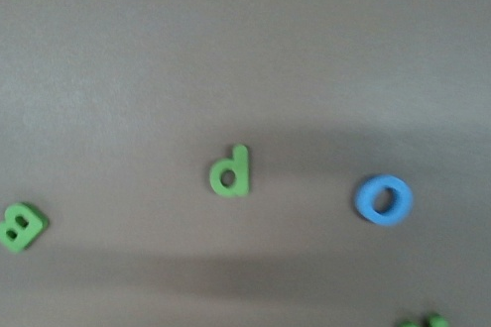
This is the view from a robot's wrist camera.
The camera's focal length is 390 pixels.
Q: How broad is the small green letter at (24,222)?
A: roughly 3.6 cm
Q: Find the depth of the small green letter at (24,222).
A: roughly 26.4 cm
